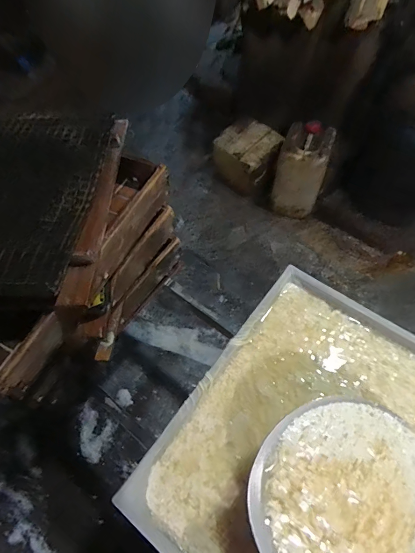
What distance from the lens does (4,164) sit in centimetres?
88.1

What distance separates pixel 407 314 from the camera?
1535mm

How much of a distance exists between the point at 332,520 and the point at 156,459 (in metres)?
0.28

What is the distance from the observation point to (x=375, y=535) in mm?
490

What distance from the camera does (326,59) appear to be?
1.71 m

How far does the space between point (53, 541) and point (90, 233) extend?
113.3cm

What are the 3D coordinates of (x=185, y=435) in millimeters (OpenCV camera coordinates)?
(-40, 284, 615)

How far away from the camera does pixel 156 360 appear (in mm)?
1453

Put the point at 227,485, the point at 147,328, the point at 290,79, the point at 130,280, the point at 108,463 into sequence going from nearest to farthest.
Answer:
the point at 227,485 < the point at 130,280 < the point at 108,463 < the point at 147,328 < the point at 290,79

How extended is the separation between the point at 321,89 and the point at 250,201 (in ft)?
2.22

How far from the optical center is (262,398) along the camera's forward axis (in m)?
0.65

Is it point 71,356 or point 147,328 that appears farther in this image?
point 147,328

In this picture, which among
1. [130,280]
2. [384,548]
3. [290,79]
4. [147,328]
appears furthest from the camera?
[290,79]

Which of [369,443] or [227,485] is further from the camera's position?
[227,485]

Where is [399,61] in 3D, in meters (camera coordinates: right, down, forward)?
(0.912, -1.020, 1.640)

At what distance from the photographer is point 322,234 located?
1.78 m

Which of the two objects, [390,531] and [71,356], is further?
[71,356]

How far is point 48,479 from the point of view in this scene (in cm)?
125.2

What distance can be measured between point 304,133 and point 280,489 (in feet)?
4.99

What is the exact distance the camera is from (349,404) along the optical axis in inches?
20.84

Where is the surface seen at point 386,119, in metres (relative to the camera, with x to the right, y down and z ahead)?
(0.893, -0.783, 1.725)

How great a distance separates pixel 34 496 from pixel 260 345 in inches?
43.03

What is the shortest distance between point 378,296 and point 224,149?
3.531ft
